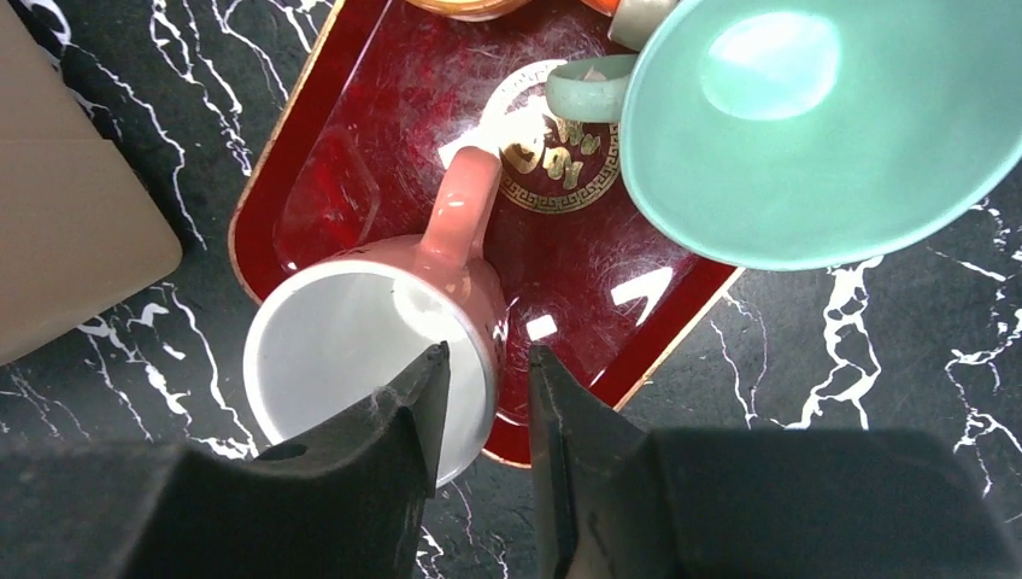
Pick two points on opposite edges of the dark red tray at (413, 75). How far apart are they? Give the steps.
Physical span ≈ 16.6 cm
Edge pixels: (302, 73), (687, 328)
Span in the image = √((687 − 302)² + (328 − 73)²) = 462 px
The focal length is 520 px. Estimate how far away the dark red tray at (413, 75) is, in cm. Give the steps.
Depth = focal length × physical span ÷ span in the image = 520 × 16.6 ÷ 462 = 18.7 cm
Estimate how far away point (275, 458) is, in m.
0.069
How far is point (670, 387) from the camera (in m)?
0.226
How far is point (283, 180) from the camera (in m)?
0.206
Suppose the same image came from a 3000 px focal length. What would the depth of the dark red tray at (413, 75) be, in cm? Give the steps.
Depth = focal length × physical span ÷ span in the image = 3000 × 16.6 ÷ 462 = 107.8 cm
